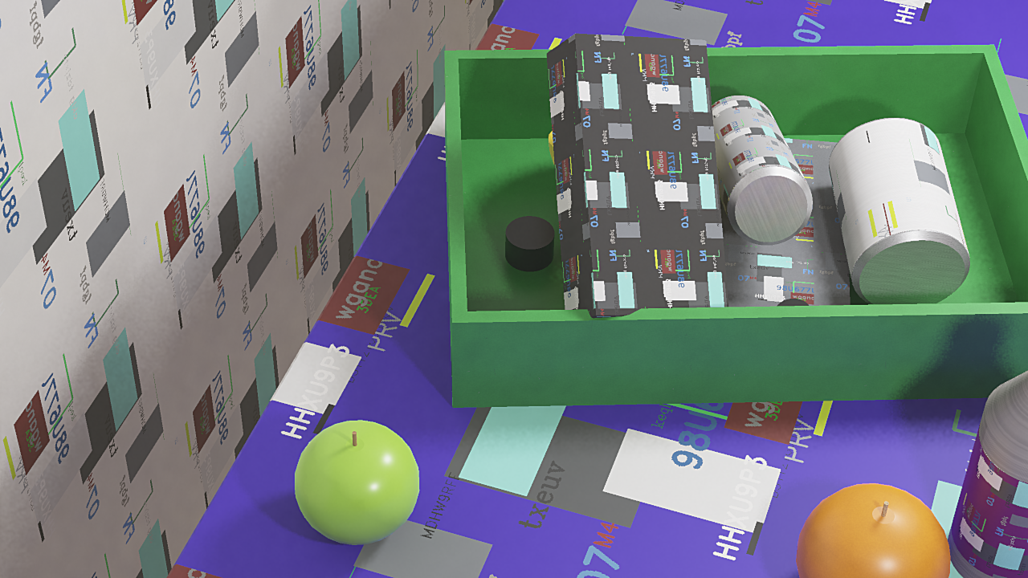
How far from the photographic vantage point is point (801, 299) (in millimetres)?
1218

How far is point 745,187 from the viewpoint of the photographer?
1.195 meters

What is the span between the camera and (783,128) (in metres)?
1.386

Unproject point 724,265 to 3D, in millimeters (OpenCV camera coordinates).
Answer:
(128, -14, 1190)

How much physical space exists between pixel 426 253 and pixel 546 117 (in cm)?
14.3

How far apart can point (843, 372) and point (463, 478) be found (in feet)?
0.795

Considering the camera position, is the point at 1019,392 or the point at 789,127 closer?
the point at 1019,392

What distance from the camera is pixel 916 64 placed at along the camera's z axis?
1351 millimetres

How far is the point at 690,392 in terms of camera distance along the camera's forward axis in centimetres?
120.4

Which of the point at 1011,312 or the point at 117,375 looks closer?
the point at 1011,312

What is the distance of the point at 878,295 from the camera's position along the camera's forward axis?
1239 mm

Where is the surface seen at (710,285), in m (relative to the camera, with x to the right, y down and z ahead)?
(0.119, -0.002, 1.184)

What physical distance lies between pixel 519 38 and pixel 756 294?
0.331 meters

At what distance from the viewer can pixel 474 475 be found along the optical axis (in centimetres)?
116.6

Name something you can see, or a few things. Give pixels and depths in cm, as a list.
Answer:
- cap (529,243): 127.6 cm
- box (636,174): 117.7 cm

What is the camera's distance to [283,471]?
3.824 ft

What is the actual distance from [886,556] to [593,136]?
12.07 inches
